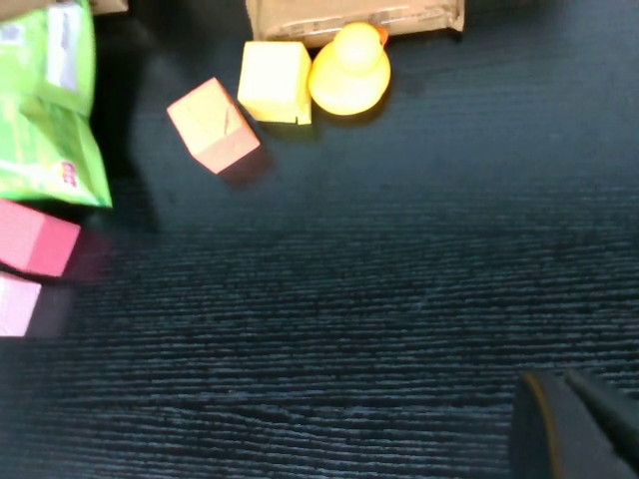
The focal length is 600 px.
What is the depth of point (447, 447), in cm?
33.5
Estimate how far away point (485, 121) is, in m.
0.367
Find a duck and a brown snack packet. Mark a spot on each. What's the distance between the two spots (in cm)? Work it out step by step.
Duck: at (349, 77), depth ~ 35.8 cm
Brown snack packet: at (312, 22), depth ~ 36.8 cm
Gap across the image ~ 4.2 cm
Depth gap = 36.8 - 35.8 = 1.0 cm
Distance = sqrt(gap across the image**2 + depth gap**2) = sqrt(4.2**2 + 1.0**2) = 4.3 cm
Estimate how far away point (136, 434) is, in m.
0.372
